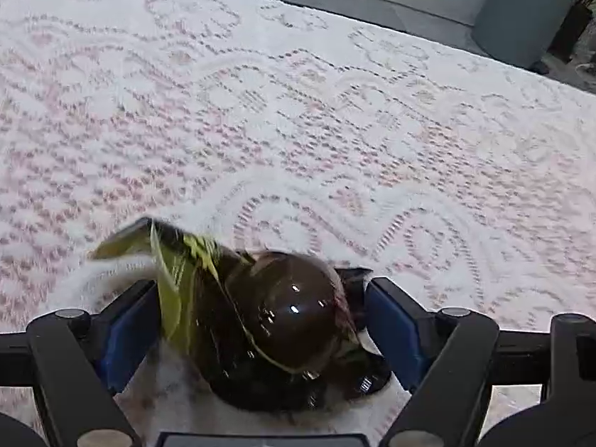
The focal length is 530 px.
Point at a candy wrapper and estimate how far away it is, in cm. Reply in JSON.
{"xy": [266, 325], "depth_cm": 12.9}
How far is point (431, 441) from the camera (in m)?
0.061
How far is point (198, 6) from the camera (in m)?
0.335
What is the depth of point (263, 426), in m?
0.148
